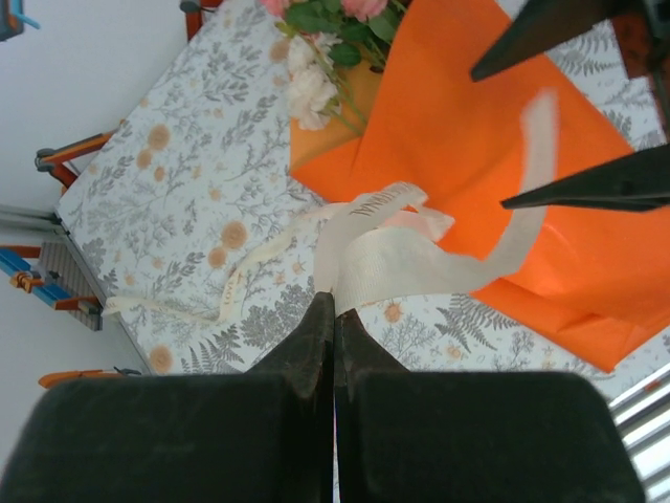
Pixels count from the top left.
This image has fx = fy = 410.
When the spot at pixel 53,171 and the spot at pixel 404,69 are compared by camera distance, the farther is the spot at pixel 53,171.
When the spot at pixel 28,215 and the spot at pixel 486,359 are compared by camera distance, the farther is the spot at pixel 28,215.
When the spot at pixel 283,100 and the spot at pixel 595,115 are compared by camera distance, the farther is the spot at pixel 283,100.
The spot at pixel 270,224 sits 54.9 cm from the camera.
The estimated distance from the spot at pixel 404,69 to the spot at pixel 270,224 is 25.2 cm.
From the spot at pixel 595,115 to the spot at pixel 28,215 it is 82.6 cm.
